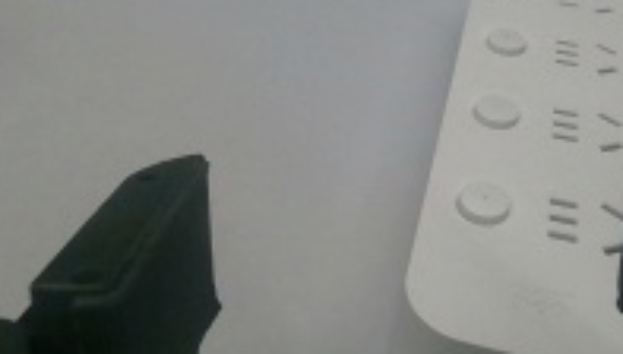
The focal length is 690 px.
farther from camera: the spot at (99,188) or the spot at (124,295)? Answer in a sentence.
I'd go with the spot at (99,188).

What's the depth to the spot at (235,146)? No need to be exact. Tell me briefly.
Around 25 cm.

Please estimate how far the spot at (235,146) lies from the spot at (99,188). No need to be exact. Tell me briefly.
About 5 cm.

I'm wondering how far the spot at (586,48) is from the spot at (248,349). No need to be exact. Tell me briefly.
About 16 cm.

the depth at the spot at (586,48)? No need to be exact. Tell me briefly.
Roughly 24 cm.

